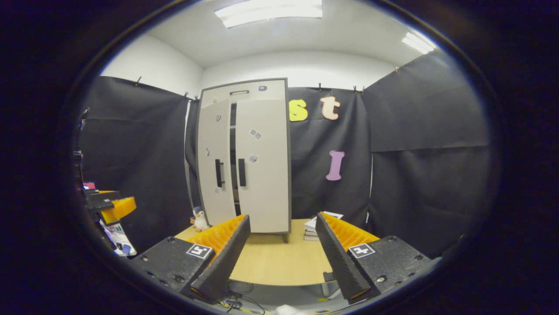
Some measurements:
Q: The surface at column 350, row 172 to the surface at column 283, row 211, how far in m? Leave out the unit.
A: 0.86
Q: Which object, the surface at column 259, row 250 or the surface at column 343, row 201, has more distance to the camera?
A: surface at column 343, row 201
Q: What's nearer the camera in this picture, the surface at column 283, row 211 or the surface at column 335, row 61?
A: surface at column 283, row 211
Q: Along the viewing direction, how far away is the surface at column 350, row 172 in m? Leave out the unit.
A: 1.23
Q: For the surface at column 221, row 81 and the surface at column 363, row 155, whose distance to the camera is larger?
A: surface at column 221, row 81
